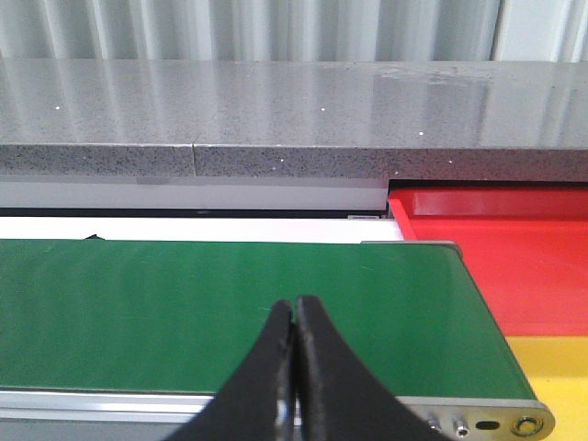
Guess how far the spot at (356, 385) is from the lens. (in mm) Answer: About 74 mm.
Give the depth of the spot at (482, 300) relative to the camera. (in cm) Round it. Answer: About 30 cm.
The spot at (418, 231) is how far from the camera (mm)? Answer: About 515 mm.
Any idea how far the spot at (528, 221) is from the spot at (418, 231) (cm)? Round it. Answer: About 13 cm.
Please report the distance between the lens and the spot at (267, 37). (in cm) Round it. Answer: About 95 cm.
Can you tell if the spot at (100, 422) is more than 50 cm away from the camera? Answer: Nope.
